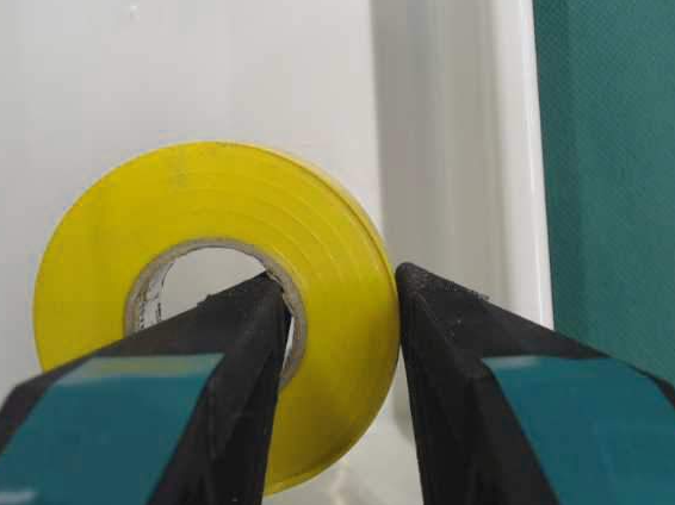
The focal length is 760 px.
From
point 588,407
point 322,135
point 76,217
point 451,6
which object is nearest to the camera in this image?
point 588,407

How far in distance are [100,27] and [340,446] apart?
0.15 m

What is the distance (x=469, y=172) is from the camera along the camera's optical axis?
0.614 ft

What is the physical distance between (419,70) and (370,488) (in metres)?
0.11

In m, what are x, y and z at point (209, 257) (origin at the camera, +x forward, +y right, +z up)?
(0.208, -0.035, -0.001)

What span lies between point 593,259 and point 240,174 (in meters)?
0.11

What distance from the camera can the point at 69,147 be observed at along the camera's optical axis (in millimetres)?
226

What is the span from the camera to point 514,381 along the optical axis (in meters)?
0.08

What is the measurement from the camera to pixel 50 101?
0.23 metres

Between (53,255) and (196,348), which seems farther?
(53,255)

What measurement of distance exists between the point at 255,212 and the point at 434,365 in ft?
0.14

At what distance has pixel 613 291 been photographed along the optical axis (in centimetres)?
20.1

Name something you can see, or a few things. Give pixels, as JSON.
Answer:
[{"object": "teal band", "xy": [105, 443]}]

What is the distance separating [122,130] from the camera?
0.22 meters

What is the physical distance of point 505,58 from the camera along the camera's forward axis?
16.6cm

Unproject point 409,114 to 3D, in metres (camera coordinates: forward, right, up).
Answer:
(0.210, 0.020, 0.038)

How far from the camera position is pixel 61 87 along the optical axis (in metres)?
0.23
